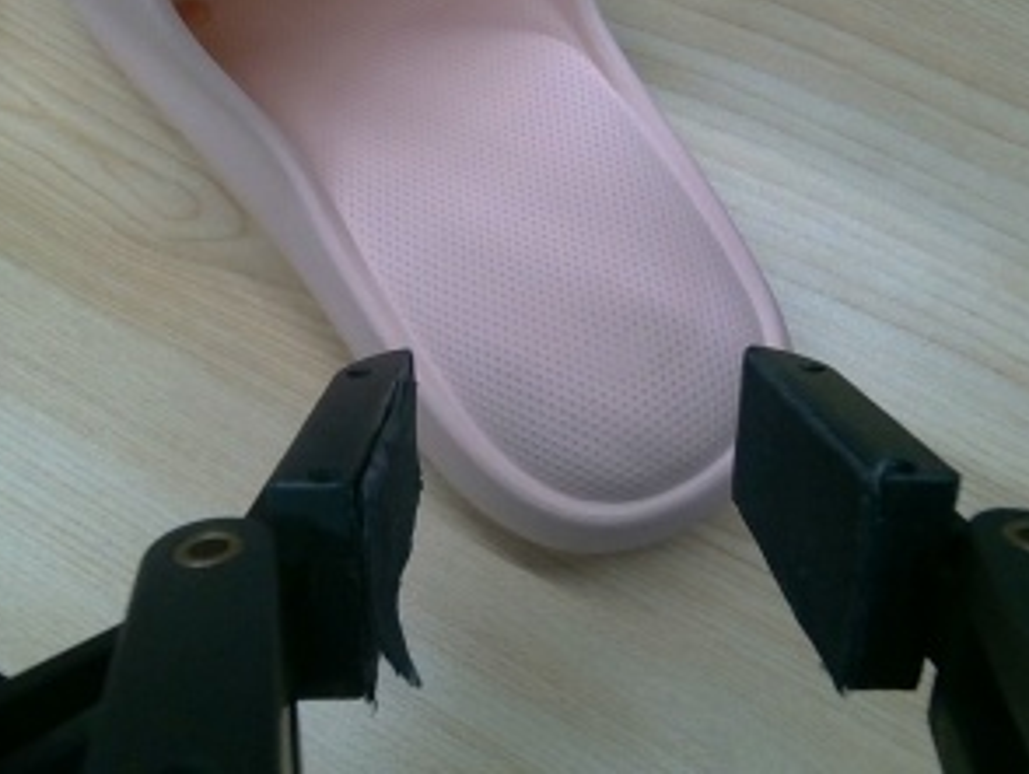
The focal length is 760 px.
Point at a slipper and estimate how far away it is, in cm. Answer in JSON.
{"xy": [390, 78], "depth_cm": 18.1}
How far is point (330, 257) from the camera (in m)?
0.165
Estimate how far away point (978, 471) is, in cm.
18.6
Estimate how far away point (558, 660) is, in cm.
17.5
